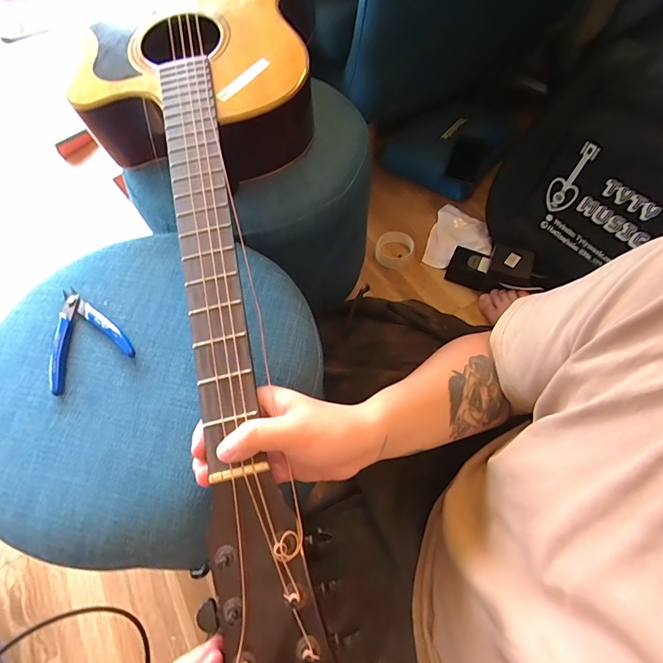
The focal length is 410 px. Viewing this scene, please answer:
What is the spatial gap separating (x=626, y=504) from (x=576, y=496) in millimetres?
34

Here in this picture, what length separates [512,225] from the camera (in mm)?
774

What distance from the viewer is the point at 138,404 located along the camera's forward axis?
1.220ft

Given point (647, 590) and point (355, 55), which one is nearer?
point (647, 590)

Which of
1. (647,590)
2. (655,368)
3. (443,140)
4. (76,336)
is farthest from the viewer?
(443,140)

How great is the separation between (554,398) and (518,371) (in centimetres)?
7.3

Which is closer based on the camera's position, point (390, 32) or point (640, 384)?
point (640, 384)

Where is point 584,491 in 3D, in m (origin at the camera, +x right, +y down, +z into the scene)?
(0.165, 0.105, 0.267)

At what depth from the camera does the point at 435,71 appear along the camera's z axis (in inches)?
39.58

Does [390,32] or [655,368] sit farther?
[390,32]

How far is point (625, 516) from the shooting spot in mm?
237

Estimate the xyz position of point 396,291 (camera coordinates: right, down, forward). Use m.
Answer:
(0.141, -0.085, 0.876)

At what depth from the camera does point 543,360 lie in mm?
366

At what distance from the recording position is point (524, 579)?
12.20 inches

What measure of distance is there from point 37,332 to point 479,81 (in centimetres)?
109.9

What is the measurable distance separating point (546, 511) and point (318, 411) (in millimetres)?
180

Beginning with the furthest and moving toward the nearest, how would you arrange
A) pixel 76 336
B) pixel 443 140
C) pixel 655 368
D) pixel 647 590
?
pixel 443 140, pixel 76 336, pixel 655 368, pixel 647 590

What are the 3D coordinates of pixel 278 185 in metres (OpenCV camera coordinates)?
(-0.068, -0.185, 0.517)

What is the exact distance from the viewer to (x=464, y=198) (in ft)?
3.189

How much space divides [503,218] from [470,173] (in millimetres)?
340

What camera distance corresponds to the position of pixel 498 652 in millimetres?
303

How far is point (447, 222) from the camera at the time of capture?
92.5 cm

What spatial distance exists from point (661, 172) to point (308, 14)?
58.6 centimetres
